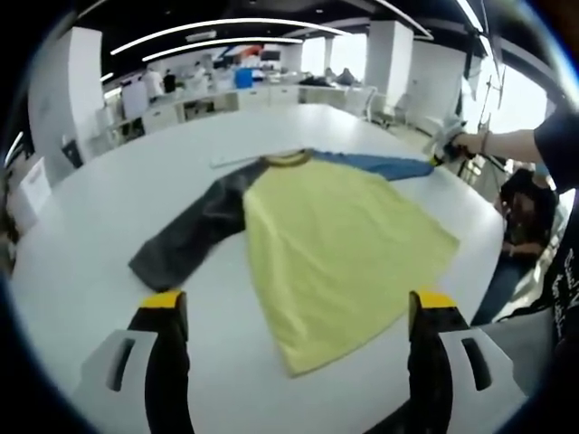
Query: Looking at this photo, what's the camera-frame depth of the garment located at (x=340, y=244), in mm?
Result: 280
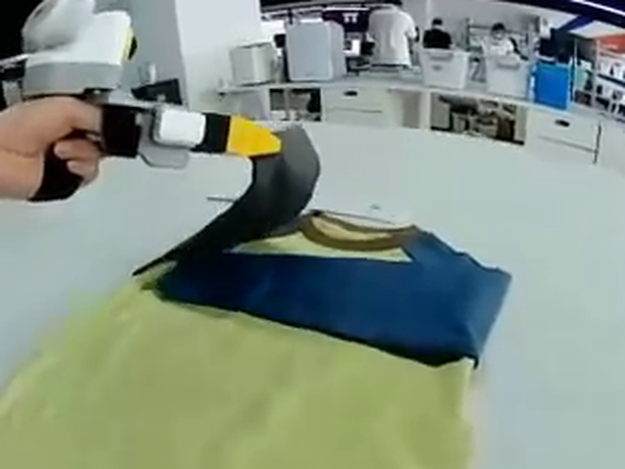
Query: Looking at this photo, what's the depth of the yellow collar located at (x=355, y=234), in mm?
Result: 466
